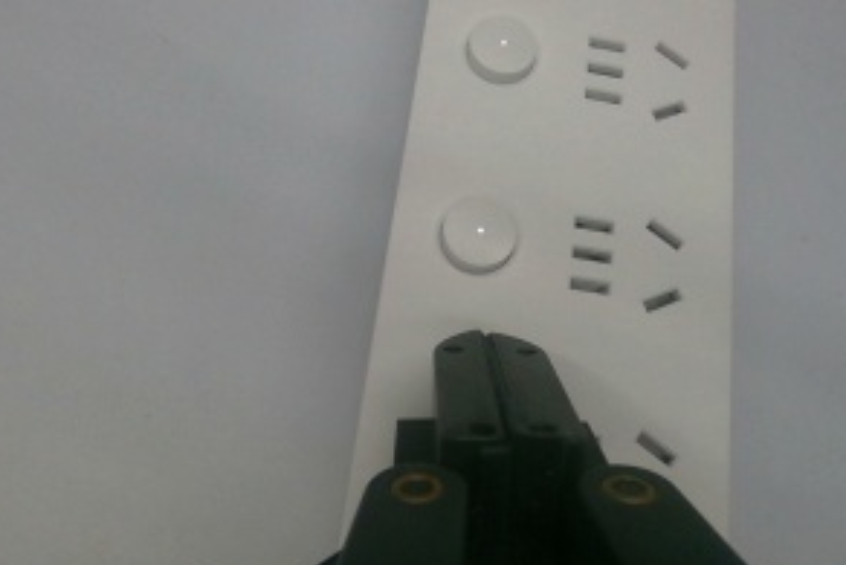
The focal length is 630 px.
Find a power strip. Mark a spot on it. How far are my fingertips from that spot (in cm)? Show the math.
Where the fingertips would meet: at (463, 384), depth ≈ 11.2 cm
Power strip: at (612, 160), depth ≈ 13.4 cm
Ahead = object depth - fingertip depth = 13.4 - 11.2 = 2.2 cm
Right of the fingertips ≈ 3.4 cm
Down from the fingertips ≈ -4.6 cm
Total distance = √(ahead² + right² + down²) = √(2.2² + 3.4² + (-4.6)²) = 6.1 cm
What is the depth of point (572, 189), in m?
0.131
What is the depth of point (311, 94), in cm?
16.1
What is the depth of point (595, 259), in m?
0.131
